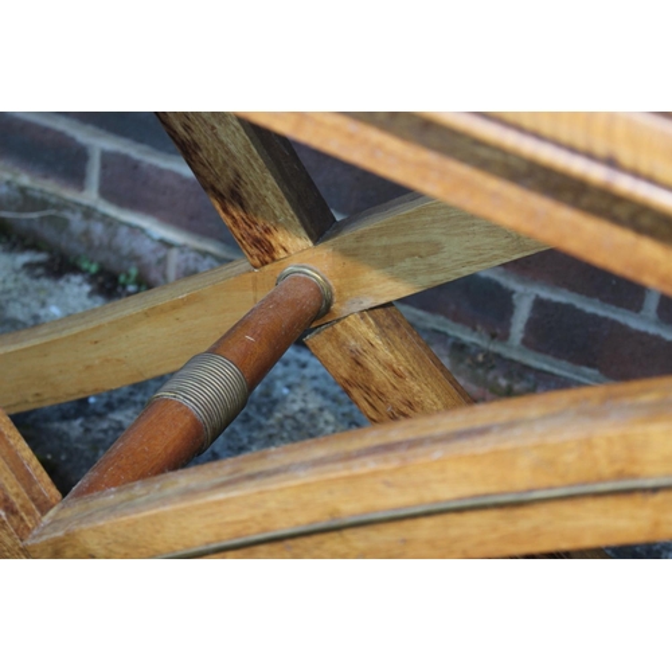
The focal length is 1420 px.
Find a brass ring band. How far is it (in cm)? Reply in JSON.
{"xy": [208, 391], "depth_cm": 73.0}
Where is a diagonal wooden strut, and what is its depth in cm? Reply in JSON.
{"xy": [304, 223], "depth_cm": 83.6}
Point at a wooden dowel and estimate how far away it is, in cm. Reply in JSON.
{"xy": [208, 389], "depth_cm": 73.1}
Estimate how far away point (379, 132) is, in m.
0.494
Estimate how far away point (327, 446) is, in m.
0.602
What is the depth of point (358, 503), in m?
0.589
